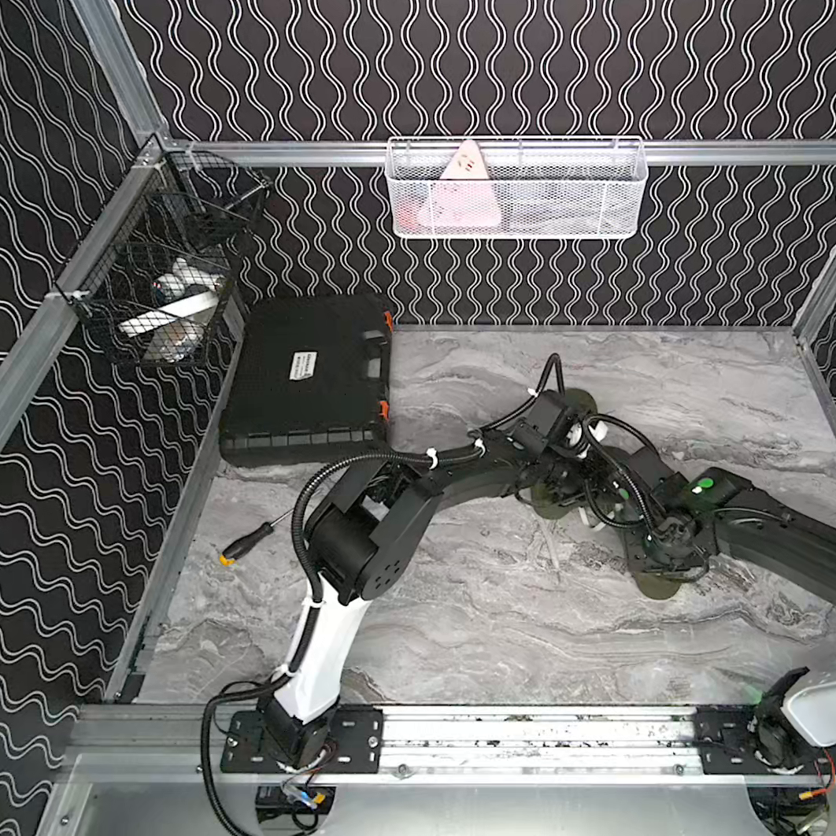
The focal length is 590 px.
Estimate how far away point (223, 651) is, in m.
0.837
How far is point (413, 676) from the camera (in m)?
0.814
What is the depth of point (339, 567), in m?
0.548
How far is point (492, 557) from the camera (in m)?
0.922
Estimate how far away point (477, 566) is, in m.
0.915
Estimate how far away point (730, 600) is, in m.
0.881
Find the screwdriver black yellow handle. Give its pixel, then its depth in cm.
(228, 558), 90.5 cm
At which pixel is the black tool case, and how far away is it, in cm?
(312, 379), 105.9 cm
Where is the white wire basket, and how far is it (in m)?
(427, 203), 0.894 m
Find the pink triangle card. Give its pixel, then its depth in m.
(460, 198), 0.884 m
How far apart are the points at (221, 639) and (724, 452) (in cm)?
86.3
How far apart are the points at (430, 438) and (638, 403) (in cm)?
40.0
